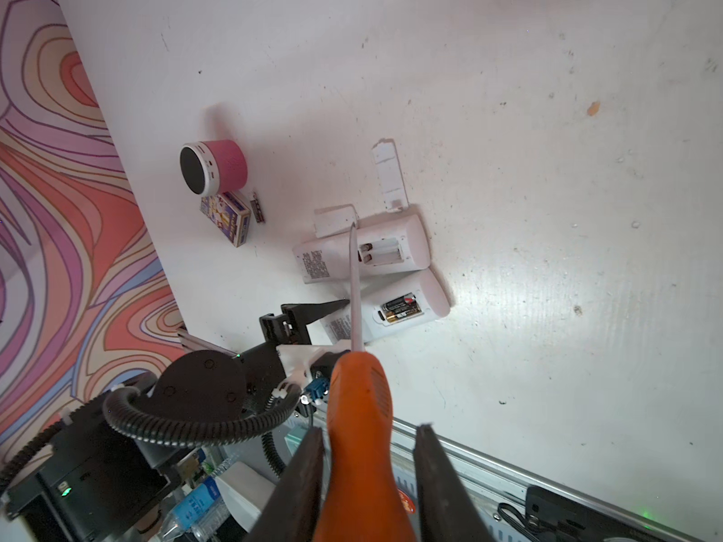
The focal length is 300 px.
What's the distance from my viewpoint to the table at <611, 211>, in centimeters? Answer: 20.1cm.
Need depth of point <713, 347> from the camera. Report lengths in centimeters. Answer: 19.4cm.
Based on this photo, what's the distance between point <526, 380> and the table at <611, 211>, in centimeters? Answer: 15.7cm.
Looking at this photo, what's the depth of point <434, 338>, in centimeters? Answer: 32.7cm.
